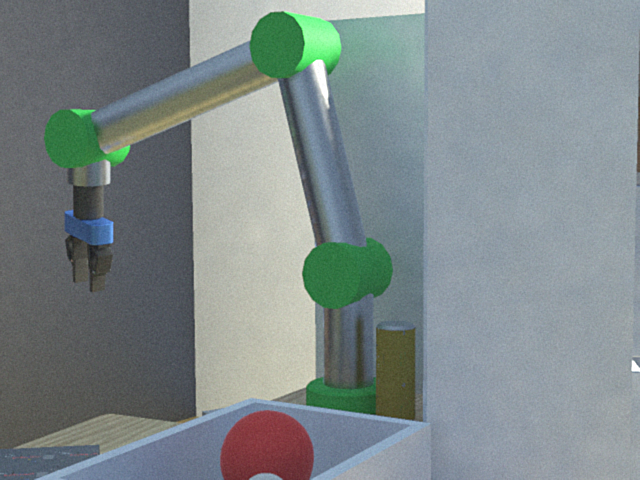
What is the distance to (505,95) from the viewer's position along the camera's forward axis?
3.094 ft

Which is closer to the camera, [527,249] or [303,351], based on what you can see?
[527,249]

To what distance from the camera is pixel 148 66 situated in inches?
180.06

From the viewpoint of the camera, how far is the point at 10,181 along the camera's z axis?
13.293 ft

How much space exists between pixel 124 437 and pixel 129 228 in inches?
127.66

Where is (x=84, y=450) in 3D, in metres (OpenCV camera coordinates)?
(-0.220, 0.197, 0.985)

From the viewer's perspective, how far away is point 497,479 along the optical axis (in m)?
0.976

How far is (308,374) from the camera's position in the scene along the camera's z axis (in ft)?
14.694

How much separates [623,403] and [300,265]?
11.560ft

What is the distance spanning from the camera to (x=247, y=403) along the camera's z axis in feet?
3.438

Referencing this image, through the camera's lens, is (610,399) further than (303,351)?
No

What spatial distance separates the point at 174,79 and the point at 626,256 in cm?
83.3

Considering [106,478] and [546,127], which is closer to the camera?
[106,478]

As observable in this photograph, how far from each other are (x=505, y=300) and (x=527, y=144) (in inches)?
5.62

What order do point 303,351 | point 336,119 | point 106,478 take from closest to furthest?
point 106,478
point 336,119
point 303,351

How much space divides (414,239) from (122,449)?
30.03 inches

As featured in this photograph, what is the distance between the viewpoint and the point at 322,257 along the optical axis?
4.758ft

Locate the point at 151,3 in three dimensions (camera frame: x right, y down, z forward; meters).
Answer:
(-0.731, -1.026, 4.568)

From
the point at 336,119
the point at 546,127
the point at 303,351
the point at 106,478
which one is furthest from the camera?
the point at 303,351

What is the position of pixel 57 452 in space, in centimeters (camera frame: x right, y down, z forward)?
(-24.4, 19.8, 97.9)

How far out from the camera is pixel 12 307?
408.9 cm

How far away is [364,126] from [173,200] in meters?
3.220

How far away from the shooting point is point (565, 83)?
3.068 ft
